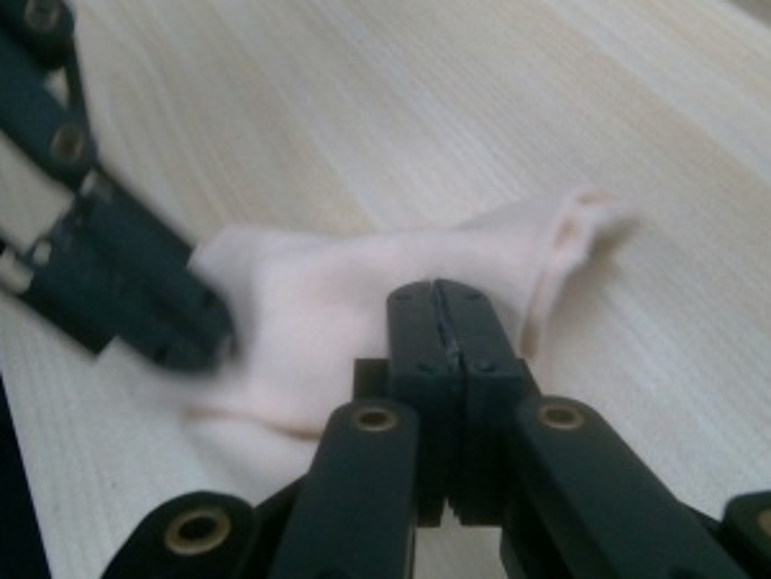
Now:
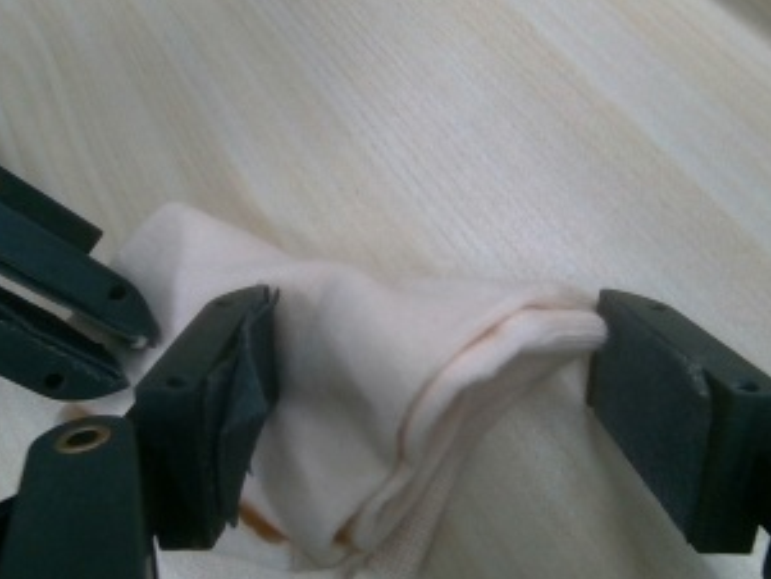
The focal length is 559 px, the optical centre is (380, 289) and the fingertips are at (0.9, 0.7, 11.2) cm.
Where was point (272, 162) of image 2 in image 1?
[365, 160]
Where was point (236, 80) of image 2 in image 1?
[329, 93]
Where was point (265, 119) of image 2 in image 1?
[356, 124]
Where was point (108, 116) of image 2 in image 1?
[213, 124]
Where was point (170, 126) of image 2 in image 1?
[269, 132]
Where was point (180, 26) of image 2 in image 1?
[276, 49]
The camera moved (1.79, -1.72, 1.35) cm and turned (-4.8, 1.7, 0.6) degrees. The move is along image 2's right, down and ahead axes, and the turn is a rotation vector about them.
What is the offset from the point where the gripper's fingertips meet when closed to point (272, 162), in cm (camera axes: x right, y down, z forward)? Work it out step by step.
Same point in image 1: (365, 160)
Lens distortion: small
Without the rotation = (365, 160) rotated by (4.8, -1.7, -0.6) degrees = (346, 110)
Parallax in x = 346 − 272 = 74 px
Pixels from centre = 346 − 380 = -34 px
Depth = (focal length × move right − pixels from centre × move ahead) / parallax = (559 × 1.79 − (-34) × 1.35) / 74 = (1000.61 − (-45.9)) / 74 = 1046.51 / 74 = 14.1 cm
Right of the camera = (x − centre x) × depth / focal length = (272 − 380) × 14.1 / 559 = -2.7 cm
Down from the camera = (y − centre y) × depth / focal length = (162 − 289) × 14.1 / 559 = -3.2 cm
From the fingertips = (right, down, depth) − fingertips = (-2.7, -3.2, 14.1) − (0.9, 0.7, 11.2) = (-3.6, -3.9, 2.9) cm
If I closed now, would that point be between the fingertips? no
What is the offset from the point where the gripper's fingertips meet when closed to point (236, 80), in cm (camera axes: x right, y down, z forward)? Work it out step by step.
Same point in image 1: (329, 93)
Lens distortion: small
Without the rotation = (329, 93) rotated by (4.8, -1.7, -0.6) degrees = (308, 39)
Parallax in x = 308 − 236 = 72 px
Pixels from centre = 308 − 380 = -72 px
Depth = (focal length × move right − pixels from centre × move ahead) / parallax = (559 × 1.79 − (-72) × 1.35) / 72 = (1000.61 − (-97.2)) / 72 = 1097.81 / 72 = 15.2 cm
Right of the camera = (x − centre x) × depth / focal length = (236 − 380) × 15.2 / 559 = -3.9 cm
Down from the camera = (y − centre y) × depth / focal length = (80 − 289) × 15.2 / 559 = -5.7 cm
From the fingertips = (right, down, depth) − fingertips = (-3.9, -5.7, 15.2) − (0.9, 0.7, 11.2) = (-4.8, -6.4, 4.0) cm
If I closed now, would that point be between the fingertips? no
